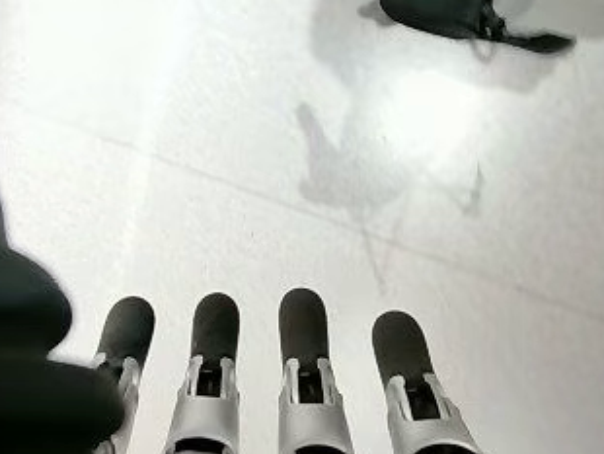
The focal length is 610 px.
how far away is pixel (2, 152) from the camera in this shot
Report lengths in millimeters. A rough figure will do.
Answer: 717 millimeters
Checking: how far is pixel (141, 65) from my camera right now in millimeters? A rough figure will do.
Answer: 662 millimeters
Checking: how far is pixel (279, 119) from my camera right now in millimeters? A rough figure will do.
Answer: 657 millimeters
How far does the camera sit from pixel (158, 369) in millimeters? A rough figure will do.
Answer: 763 millimeters
What's the depth of pixel (511, 302) in this frame in millimeters? A rough figure will do.
Answer: 690 millimeters
Is pixel (63, 240) nearer than 500 millimeters to the camera or not? Reply YES or NO.
Answer: NO
